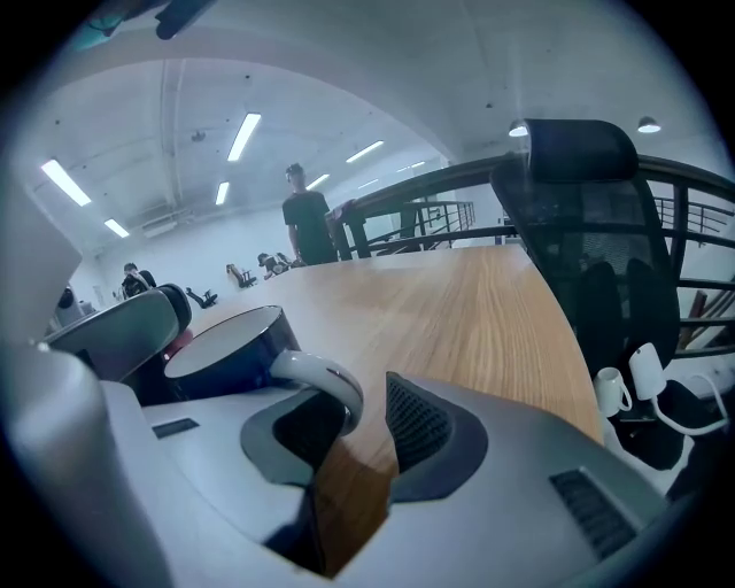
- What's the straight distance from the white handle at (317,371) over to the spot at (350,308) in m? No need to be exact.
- 0.22 m.
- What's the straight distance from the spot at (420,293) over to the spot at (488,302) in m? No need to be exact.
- 0.11 m.
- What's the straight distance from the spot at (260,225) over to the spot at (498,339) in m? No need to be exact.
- 5.89 m.
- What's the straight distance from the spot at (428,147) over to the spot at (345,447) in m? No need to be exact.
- 5.16 m.
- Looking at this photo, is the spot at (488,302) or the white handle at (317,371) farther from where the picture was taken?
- The spot at (488,302).
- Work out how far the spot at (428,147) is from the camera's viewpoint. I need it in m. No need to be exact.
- 3.44 m.
